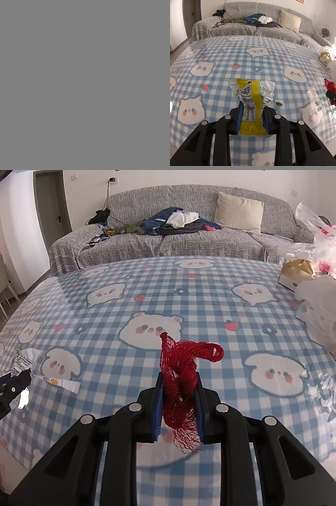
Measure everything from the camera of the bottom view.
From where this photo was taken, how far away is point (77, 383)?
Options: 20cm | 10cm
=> 20cm
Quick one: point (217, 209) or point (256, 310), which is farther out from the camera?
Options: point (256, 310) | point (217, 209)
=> point (217, 209)
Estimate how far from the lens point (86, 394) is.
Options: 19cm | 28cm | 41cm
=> 19cm
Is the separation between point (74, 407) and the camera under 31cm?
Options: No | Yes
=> Yes
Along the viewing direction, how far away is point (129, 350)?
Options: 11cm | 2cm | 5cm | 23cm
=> 23cm
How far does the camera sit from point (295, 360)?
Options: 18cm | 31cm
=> 18cm
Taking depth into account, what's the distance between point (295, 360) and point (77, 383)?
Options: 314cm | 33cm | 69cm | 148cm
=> 33cm
